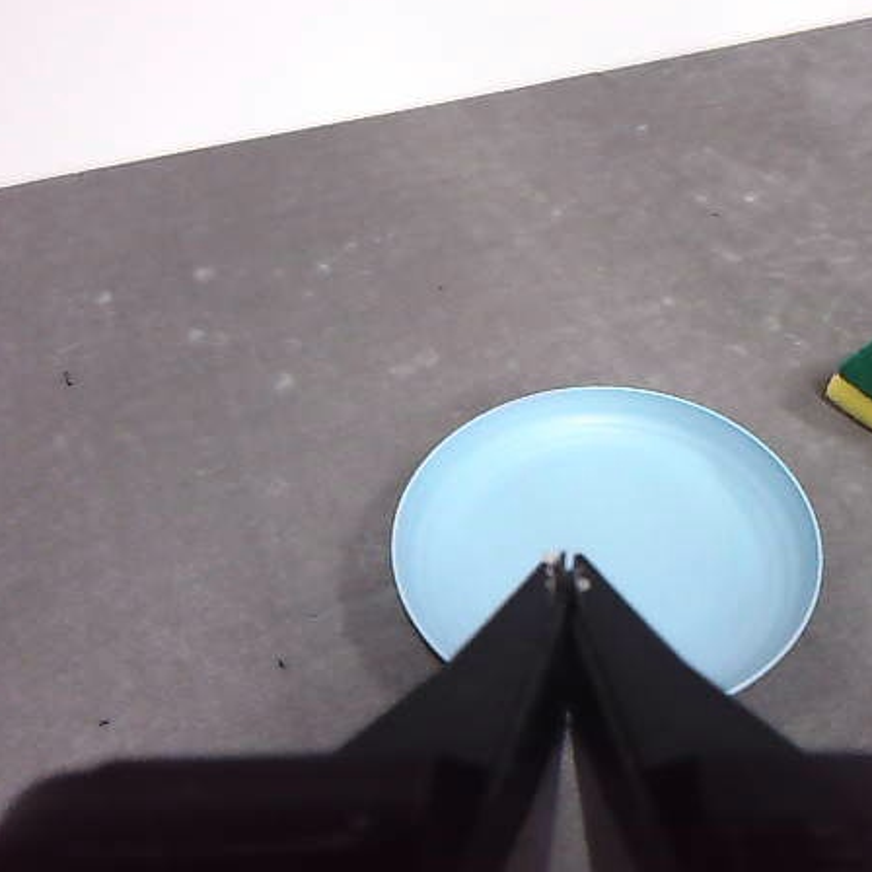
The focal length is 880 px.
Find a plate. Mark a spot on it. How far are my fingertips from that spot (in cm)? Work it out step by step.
Where the fingertips would meet: pixel (565, 584), depth ≈ 13.3 cm
Plate: pixel (639, 481), depth ≈ 46.1 cm
Ahead = object depth - fingertip depth = 46.1 - 13.3 = 32.8 cm
Right of the fingertips ≈ 3.9 cm
Down from the fingertips ≈ 1.2 cm
Distance = sqrt(ahead^2 + right^2 + down^2) = sqrt(32.8^2 + 3.9^2 + 1.2^2) = 33.1 cm
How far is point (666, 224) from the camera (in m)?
0.67
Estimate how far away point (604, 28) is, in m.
0.84
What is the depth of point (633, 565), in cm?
42.3
